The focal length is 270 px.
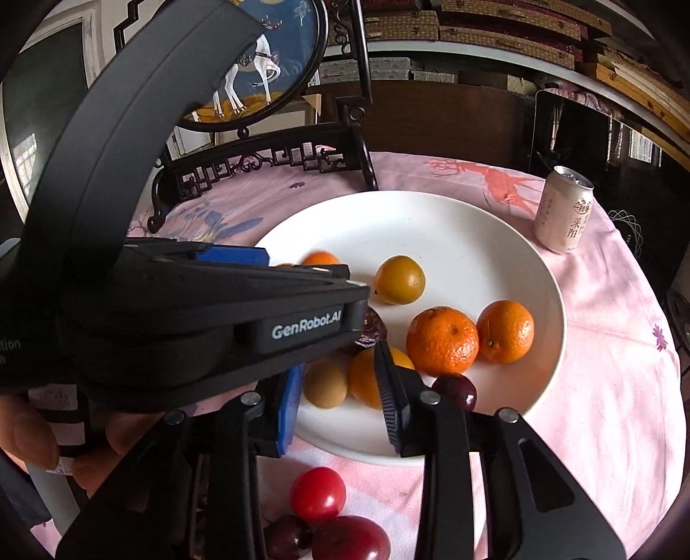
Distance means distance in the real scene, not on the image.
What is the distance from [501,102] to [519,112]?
0.240ft

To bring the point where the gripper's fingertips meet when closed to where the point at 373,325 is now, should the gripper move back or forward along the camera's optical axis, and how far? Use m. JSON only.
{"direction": "forward", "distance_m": 0.035}

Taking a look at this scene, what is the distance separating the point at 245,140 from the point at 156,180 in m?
0.18

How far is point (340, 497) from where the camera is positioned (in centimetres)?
9.9

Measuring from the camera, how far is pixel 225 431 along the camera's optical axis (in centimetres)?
6.0

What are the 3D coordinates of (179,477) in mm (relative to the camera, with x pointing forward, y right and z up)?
(42, -39, -48)

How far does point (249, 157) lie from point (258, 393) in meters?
0.41

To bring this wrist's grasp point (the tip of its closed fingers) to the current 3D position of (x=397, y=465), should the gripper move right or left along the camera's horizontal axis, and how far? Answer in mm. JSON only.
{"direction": "right", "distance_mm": 24}

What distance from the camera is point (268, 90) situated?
30.9 cm

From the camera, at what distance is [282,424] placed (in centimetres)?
7.1

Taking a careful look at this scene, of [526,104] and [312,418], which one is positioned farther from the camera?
[526,104]

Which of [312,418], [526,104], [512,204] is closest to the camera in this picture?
[312,418]

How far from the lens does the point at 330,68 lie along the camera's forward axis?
87.9 cm

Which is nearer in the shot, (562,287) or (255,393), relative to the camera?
(255,393)

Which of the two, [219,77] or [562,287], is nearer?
[219,77]

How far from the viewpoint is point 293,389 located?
0.09 metres

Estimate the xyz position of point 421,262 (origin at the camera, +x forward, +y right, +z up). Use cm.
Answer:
(23.5, 7.3, 1.7)

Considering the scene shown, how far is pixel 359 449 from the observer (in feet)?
0.35

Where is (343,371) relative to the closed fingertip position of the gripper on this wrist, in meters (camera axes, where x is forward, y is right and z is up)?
(0.017, 0.000, -0.015)

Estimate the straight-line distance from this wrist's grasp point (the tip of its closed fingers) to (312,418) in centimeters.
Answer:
4.4

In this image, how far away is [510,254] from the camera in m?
0.21

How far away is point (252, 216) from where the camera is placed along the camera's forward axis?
1.088 ft

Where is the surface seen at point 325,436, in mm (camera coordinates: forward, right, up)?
(118, -8, -78)

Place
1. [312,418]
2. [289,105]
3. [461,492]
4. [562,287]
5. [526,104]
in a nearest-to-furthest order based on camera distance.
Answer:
[461,492] → [312,418] → [562,287] → [526,104] → [289,105]

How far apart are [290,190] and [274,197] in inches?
1.13

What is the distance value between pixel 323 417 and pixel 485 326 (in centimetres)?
11.0

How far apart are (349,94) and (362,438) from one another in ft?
3.79
